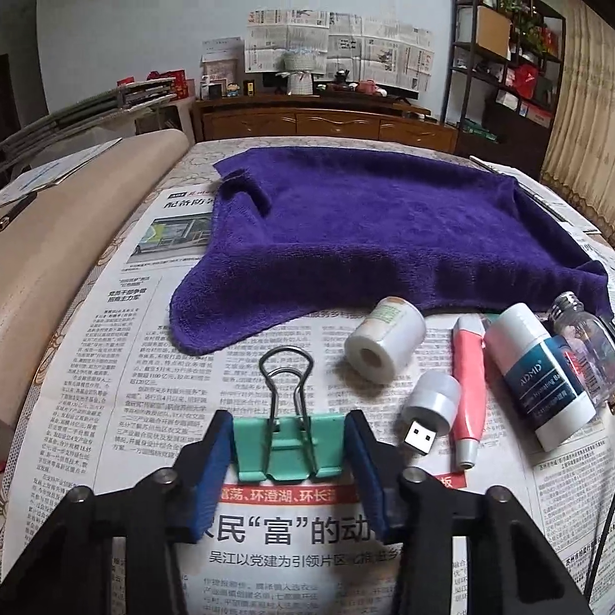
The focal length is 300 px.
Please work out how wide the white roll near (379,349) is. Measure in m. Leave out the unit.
0.028

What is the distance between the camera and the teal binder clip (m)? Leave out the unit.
0.109

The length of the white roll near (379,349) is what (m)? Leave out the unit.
0.041

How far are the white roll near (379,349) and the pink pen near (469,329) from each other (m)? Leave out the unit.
0.069

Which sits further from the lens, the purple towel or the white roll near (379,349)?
purple towel

